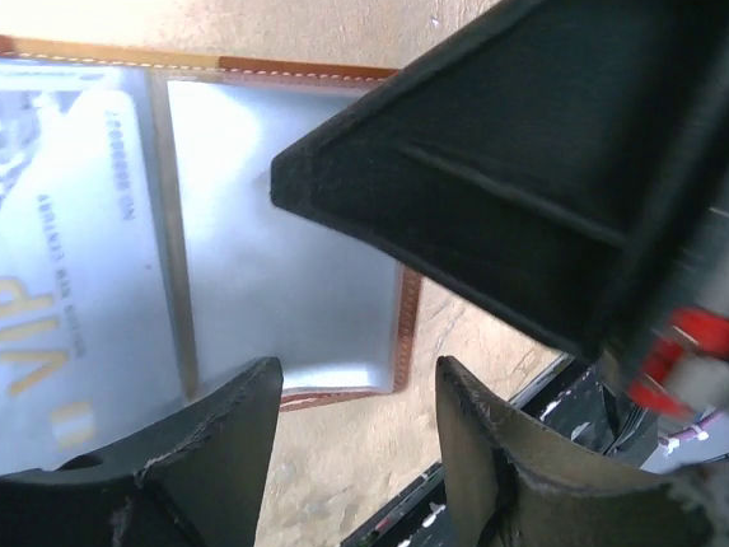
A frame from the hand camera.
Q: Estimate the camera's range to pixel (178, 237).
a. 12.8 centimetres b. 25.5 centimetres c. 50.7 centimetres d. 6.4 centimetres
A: a. 12.8 centimetres
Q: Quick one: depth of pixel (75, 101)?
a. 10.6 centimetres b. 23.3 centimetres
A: a. 10.6 centimetres
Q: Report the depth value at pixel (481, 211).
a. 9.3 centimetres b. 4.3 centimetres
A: a. 9.3 centimetres
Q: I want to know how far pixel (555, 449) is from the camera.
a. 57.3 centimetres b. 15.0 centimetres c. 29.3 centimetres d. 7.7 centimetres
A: d. 7.7 centimetres
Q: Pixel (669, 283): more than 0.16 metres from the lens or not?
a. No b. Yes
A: a. No
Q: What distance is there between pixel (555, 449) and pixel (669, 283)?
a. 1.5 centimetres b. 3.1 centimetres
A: b. 3.1 centimetres
